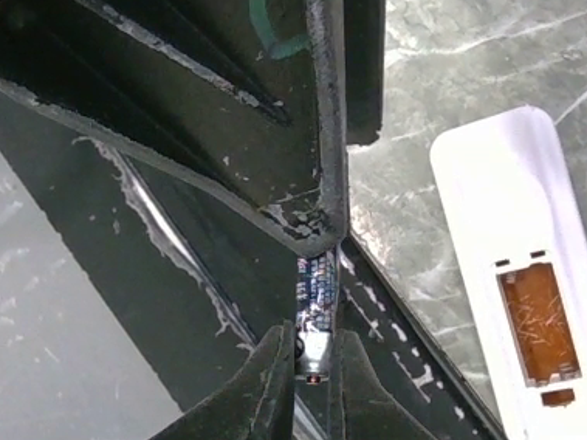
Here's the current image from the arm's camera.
### Please verify whether the lens is less than 41 cm from the point at (465,406).
a. No b. Yes
b.

### How far does the point at (341,98) lie from the point of view of this shot?
a. 6 cm b. 12 cm
b.

### Tell me the distance from the viewpoint to the point at (194,166).
a. 7 cm b. 51 cm c. 26 cm d. 13 cm
d.

### dist the point at (50,53) to the point at (194,166)?
a. 6 cm b. 3 cm
b.

### Distance of the point at (322,137) relative to the point at (96,230)?
a. 12 cm b. 25 cm c. 52 cm d. 6 cm
b.

### Tell me how far into the scene the point at (50,53) sits, measured from the camera.
a. 20 cm b. 12 cm
b.

### Give me the depth of the point at (254,178).
a. 23 cm b. 13 cm
b.

